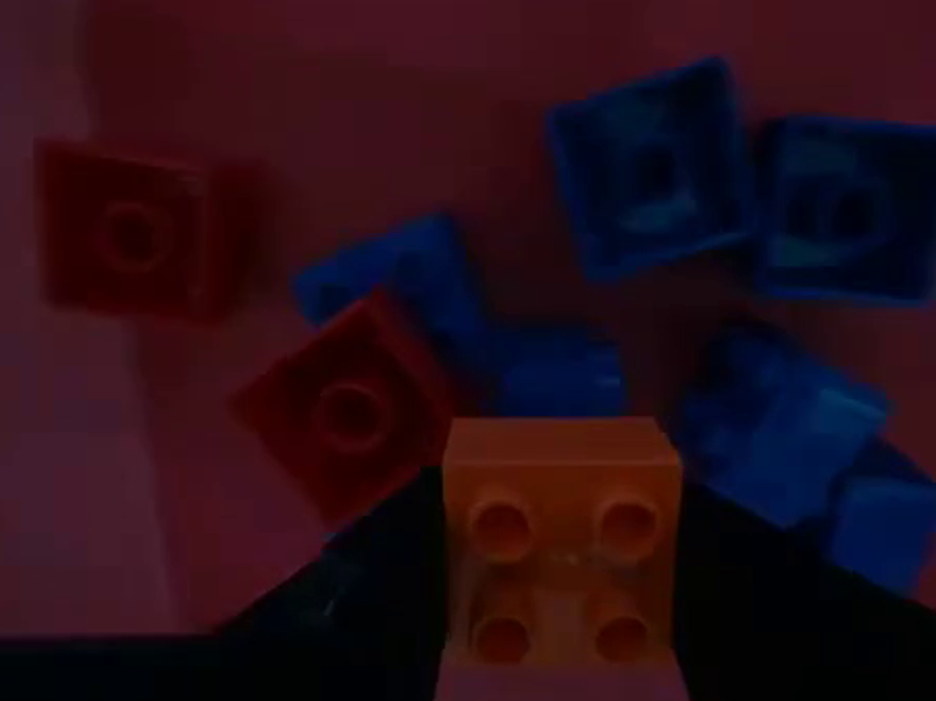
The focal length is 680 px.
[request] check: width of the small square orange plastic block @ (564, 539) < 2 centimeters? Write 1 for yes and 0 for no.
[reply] 0
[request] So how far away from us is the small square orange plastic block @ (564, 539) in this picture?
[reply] 3.5 inches
